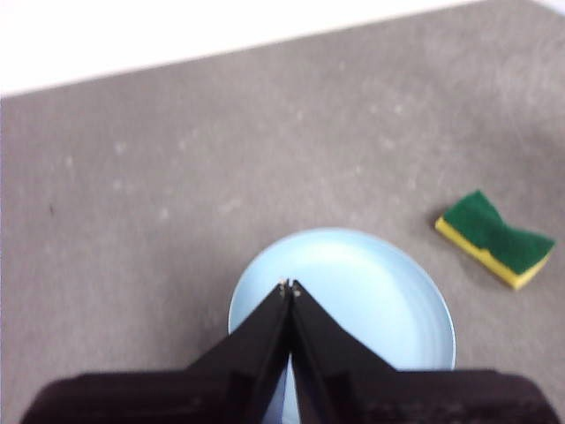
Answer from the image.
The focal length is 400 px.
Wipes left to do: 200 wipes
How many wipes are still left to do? 200 wipes
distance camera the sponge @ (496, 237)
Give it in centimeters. 42.0
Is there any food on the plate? No, there is no food to be seen on the plate.
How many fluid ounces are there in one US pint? There are 16 US fluid ounces in one US pint.
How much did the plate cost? The photo doesn't show what the plate cost, so I can't tell.
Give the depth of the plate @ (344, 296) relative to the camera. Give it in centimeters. 40.0
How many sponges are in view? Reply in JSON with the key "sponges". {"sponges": 1}
